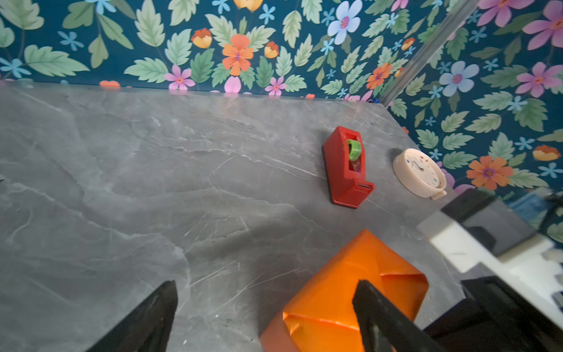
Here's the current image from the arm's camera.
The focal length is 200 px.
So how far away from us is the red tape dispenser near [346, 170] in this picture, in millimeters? 400 mm.
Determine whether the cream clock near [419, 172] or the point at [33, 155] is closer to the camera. The point at [33, 155].
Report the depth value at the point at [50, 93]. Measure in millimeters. 313 mm.
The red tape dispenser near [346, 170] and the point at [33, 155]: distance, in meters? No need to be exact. 0.49 m.
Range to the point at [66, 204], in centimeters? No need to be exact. 24 cm.
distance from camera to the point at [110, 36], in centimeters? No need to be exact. 33 cm.
